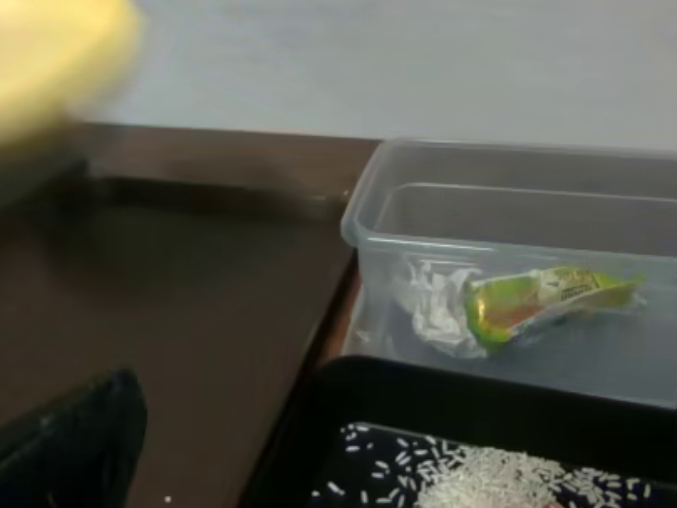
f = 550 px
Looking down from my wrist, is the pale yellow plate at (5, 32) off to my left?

Yes.

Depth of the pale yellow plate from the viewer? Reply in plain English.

The camera sees the pale yellow plate at a depth of 34.0 cm.

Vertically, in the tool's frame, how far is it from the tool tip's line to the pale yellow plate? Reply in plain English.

The up/down move of the end effector in its own frame that lines it up with the pale yellow plate is 3.3 cm up.

